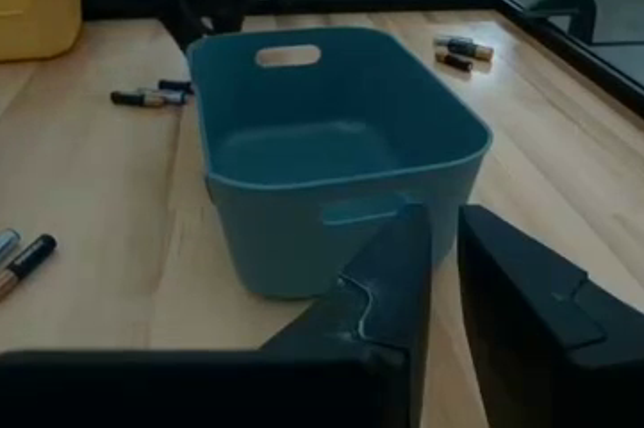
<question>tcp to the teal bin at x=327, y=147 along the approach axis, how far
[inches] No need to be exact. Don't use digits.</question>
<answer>twelve inches</answer>
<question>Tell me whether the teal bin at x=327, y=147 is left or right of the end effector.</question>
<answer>left</answer>
